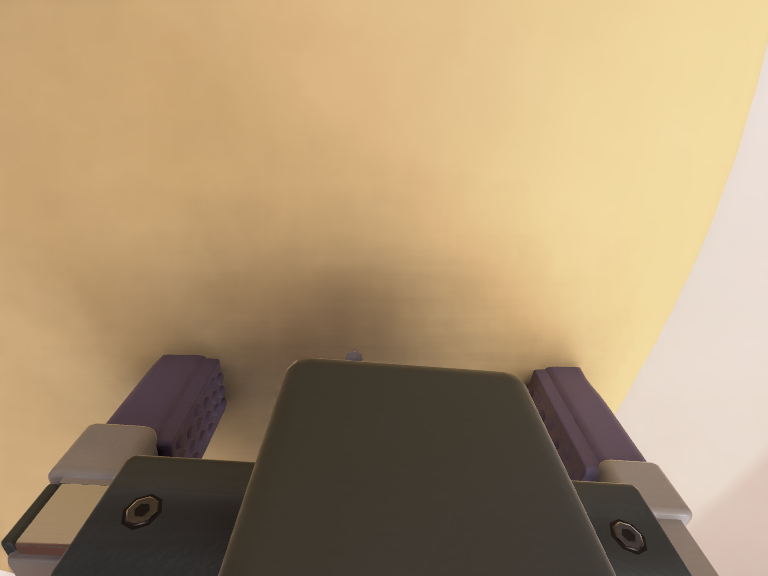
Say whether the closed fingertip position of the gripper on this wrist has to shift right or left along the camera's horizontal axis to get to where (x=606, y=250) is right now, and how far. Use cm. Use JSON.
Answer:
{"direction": "right", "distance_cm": 5.4}

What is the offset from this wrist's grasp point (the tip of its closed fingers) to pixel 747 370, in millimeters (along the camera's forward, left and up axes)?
(1, -159, -42)

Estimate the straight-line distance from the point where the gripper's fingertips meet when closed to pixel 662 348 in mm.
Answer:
139

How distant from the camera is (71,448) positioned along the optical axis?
6.8 centimetres

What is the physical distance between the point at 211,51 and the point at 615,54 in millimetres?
74

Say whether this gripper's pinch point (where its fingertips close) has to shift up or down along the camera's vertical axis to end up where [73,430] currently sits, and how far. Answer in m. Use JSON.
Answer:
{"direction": "down", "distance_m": 0.046}

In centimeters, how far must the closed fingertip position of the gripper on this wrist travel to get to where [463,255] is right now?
8.3

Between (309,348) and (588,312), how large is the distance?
0.232 feet

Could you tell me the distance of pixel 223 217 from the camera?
81 mm

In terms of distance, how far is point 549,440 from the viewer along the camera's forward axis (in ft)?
0.139

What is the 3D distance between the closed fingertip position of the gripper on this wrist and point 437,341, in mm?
75

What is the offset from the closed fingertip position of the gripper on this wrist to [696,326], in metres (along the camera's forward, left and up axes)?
(0.006, -0.141, -0.024)

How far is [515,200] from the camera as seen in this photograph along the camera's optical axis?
0.273 feet

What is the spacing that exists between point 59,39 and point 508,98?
0.080 metres

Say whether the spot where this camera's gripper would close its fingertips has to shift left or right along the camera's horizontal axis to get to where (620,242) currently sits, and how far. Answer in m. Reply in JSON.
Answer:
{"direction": "right", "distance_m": 0.057}

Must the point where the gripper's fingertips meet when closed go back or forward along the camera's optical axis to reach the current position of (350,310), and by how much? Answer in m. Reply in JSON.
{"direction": "back", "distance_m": 0.077}

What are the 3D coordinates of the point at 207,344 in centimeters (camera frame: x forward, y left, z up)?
(9.5, 4.3, -1.4)

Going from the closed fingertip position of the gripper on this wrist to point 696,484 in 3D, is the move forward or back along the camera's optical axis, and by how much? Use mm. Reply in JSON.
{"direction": "forward", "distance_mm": 25}

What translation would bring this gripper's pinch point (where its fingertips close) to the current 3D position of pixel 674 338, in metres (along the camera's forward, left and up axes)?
(0.013, -0.136, -0.030)

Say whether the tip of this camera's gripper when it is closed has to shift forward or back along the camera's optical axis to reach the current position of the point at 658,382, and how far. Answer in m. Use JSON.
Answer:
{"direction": "forward", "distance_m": 0.023}
